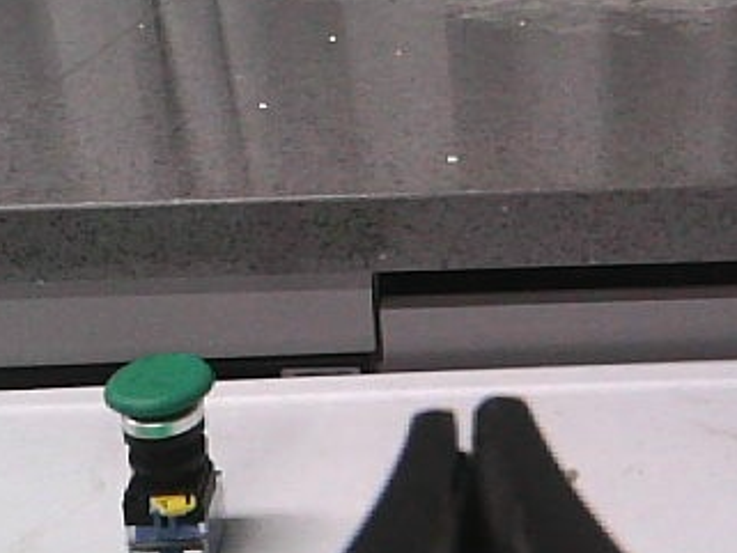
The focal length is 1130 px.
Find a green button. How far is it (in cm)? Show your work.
Pixel: (157, 388)
Edge pixels: (106, 387), (210, 387)
Apparent span = 210 − 106 = 104 px
True span ≈ 3.8 cm
Distance = focal length × true span ÷ apparent span = 1130 × 3.8 ÷ 104 = 41.3 cm
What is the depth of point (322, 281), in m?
0.553
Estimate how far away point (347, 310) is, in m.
0.562
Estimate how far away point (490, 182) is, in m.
0.545
